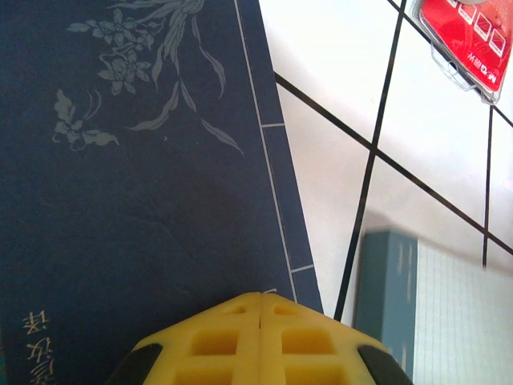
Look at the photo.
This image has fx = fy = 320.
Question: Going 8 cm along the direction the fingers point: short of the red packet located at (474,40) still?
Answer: yes

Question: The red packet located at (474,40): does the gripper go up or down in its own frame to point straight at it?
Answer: up

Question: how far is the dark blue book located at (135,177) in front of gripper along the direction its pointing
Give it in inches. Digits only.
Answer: 0.3

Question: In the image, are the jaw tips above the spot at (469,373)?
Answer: yes

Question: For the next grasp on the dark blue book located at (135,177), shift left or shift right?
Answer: left

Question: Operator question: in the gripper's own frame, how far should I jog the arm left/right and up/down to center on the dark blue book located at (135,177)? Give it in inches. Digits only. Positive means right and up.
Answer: [-1.3, 1.5]

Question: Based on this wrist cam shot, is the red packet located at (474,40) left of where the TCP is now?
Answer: no

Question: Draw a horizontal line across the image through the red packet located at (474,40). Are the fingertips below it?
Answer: yes

